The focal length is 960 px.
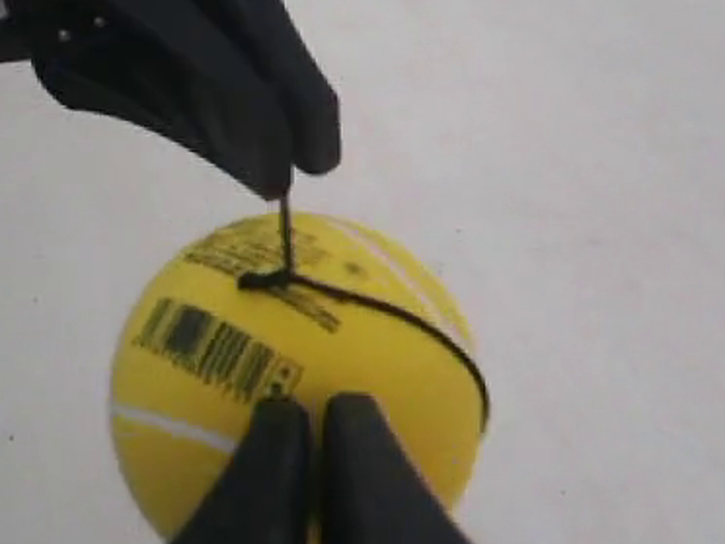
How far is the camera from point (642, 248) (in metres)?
0.40

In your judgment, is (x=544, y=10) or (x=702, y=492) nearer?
(x=702, y=492)

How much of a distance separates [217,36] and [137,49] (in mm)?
18

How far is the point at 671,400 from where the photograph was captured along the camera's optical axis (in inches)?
13.46

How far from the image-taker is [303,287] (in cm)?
12.1

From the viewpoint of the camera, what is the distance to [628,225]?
0.40m

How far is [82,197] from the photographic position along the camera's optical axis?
0.46m

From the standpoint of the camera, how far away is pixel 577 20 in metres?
0.52

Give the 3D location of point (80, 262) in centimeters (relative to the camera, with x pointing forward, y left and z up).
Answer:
(42.5, 12.6, 0.4)

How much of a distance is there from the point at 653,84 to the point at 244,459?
419 millimetres

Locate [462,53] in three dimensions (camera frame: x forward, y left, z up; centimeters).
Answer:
(50.9, -5.4, 11.7)

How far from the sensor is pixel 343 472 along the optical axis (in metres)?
0.10

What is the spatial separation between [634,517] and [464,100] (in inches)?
9.25

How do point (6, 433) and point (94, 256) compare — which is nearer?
point (6, 433)

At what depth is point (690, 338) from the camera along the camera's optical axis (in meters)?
0.36

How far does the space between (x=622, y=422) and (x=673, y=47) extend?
0.24 meters

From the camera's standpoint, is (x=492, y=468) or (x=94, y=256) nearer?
(x=492, y=468)

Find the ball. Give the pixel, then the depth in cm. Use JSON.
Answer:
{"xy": [328, 307], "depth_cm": 12.0}
